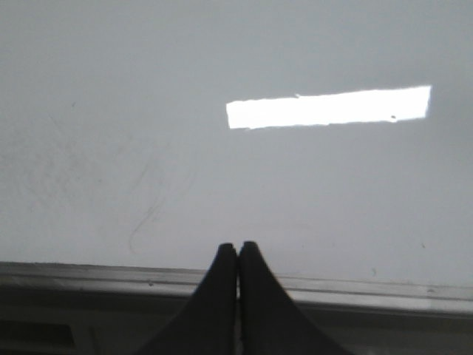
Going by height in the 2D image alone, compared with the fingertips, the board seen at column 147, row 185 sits higher.
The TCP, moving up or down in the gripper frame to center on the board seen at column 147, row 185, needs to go 4.7 centimetres down.
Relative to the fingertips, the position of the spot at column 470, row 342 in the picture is lower.
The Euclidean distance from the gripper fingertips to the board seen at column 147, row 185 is 20.0 centimetres.
